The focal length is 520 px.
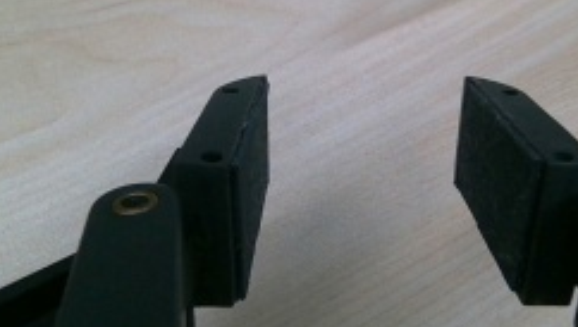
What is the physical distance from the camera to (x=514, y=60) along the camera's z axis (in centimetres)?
15.3

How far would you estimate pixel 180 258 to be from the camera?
6.5 cm

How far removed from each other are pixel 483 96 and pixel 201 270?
5.9 cm

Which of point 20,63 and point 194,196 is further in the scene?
point 20,63

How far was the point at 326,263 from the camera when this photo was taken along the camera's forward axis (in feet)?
0.409

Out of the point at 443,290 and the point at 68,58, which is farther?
the point at 68,58

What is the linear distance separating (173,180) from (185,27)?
0.085 m

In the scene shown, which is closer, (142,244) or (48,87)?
(142,244)

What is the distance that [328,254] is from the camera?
0.126 metres

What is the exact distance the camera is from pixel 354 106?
0.143 meters

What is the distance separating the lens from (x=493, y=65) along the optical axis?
0.152 meters

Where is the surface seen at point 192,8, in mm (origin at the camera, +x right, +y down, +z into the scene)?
(-29, -47, 154)

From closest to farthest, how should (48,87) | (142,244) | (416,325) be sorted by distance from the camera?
(142,244) → (416,325) → (48,87)

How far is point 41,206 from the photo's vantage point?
0.418ft

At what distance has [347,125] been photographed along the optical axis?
140 mm

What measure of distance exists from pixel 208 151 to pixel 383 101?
0.077m

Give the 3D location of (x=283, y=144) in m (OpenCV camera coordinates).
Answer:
(-0.001, -0.005, 0.137)

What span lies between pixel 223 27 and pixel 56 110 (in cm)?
5.1

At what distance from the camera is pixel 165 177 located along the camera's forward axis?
0.266 feet

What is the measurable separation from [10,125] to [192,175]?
82mm

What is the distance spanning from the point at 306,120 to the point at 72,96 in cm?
6.2

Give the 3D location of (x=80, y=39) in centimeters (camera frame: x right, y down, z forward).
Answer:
(-5.9, -3.5, 14.8)

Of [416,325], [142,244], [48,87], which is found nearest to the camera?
[142,244]
